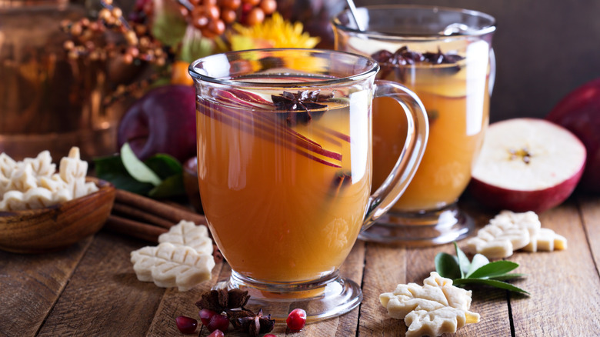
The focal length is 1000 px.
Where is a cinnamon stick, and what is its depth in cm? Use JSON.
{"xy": [158, 208], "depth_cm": 61.2}
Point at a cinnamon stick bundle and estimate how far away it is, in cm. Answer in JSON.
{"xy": [146, 216], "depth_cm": 60.8}
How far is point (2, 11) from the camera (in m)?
0.70
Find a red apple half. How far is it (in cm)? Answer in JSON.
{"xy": [528, 166], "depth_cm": 64.6}
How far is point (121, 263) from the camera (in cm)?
56.5
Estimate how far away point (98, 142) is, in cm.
75.3
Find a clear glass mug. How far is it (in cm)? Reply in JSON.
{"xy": [293, 171], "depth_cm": 48.4}
